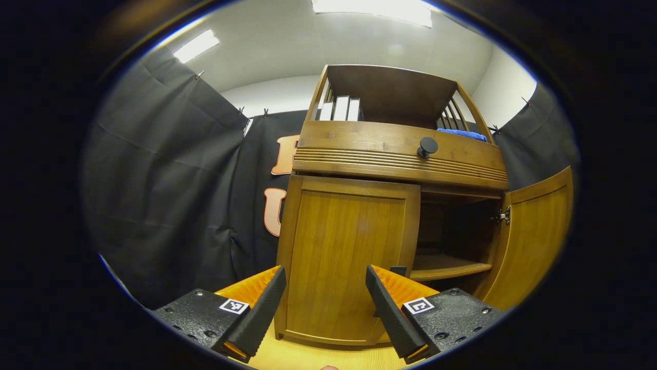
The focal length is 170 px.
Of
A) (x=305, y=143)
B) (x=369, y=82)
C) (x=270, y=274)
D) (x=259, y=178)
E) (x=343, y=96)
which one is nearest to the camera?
(x=270, y=274)

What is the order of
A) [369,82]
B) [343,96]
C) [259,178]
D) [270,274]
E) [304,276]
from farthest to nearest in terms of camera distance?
[259,178], [369,82], [343,96], [304,276], [270,274]

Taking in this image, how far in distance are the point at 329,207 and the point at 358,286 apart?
0.632 feet

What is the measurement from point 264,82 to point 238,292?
120.06 inches

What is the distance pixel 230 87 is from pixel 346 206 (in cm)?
353.5

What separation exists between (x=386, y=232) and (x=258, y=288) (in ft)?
0.83

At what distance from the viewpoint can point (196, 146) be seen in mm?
695

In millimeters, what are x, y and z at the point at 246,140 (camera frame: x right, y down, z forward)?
(-621, -410, 1099)

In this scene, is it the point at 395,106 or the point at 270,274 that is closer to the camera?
the point at 270,274

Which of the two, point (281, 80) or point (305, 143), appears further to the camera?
point (281, 80)

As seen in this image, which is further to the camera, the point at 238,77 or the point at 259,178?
the point at 238,77

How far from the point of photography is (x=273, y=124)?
3.684 ft

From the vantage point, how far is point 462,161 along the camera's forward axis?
0.27 m

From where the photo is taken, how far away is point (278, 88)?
76.23 inches

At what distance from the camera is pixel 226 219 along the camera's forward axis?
2.864 feet

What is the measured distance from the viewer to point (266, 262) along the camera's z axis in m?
0.90

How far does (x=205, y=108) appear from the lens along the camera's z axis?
701 millimetres

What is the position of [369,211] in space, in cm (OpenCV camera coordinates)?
(8.1, 5.2, 30.3)

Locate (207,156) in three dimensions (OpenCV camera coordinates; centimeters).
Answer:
(-72.0, -21.0, 77.6)

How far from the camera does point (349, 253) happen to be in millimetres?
288

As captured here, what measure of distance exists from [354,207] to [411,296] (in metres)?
0.24

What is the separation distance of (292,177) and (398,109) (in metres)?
0.75

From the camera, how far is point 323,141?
34.7cm
